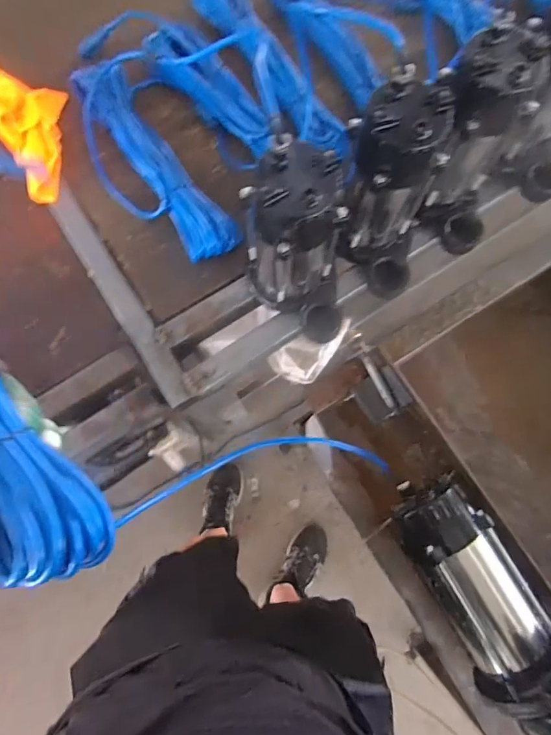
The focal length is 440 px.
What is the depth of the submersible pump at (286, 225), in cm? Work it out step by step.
Edges: (310, 144), (310, 339)
Actual size ~ 23.1 cm
Size in the image = 339 - 144 = 195 px
Distance from the camera = focal length * actual size / size in the image = 440 * 23.1 / 195 = 52.1 cm
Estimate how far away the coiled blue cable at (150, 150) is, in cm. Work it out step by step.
Edges: (89, 66), (201, 261)
Actual size ~ 32.9 cm
Size in the image = sqrt((201 - 89)**2 + (261 - 66)**2) = 225 px
Distance from the camera = focal length * actual size / size in the image = 440 * 32.9 / 225 = 64.3 cm
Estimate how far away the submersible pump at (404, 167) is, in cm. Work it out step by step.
Edges: (411, 64), (371, 291)
Actual size ~ 28.9 cm
Size in the image = sqrt((411 - 371)**2 + (291 - 64)**2) = 230 px
Distance from the camera = focal length * actual size / size in the image = 440 * 28.9 / 230 = 55.3 cm
